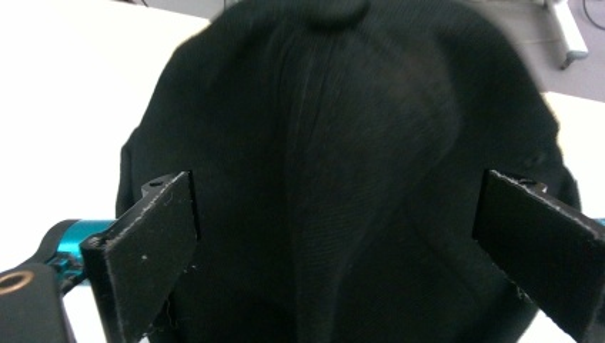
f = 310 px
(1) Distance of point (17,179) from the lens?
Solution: approximately 17.9 centimeters
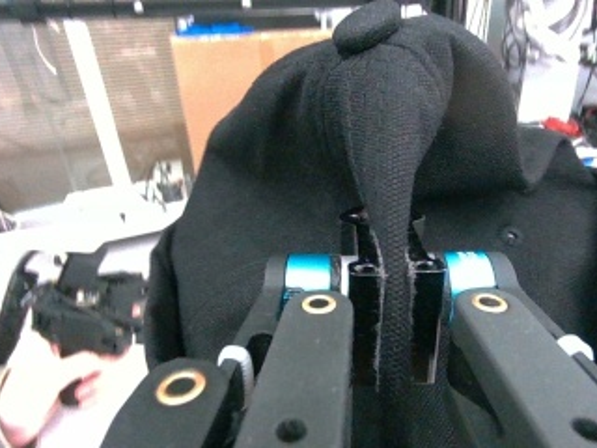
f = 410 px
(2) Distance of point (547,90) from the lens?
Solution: approximately 260.4 centimeters
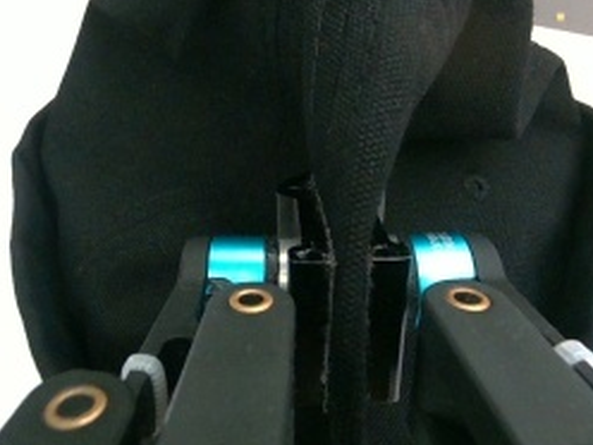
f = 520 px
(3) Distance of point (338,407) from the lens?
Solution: approximately 8.8 centimeters
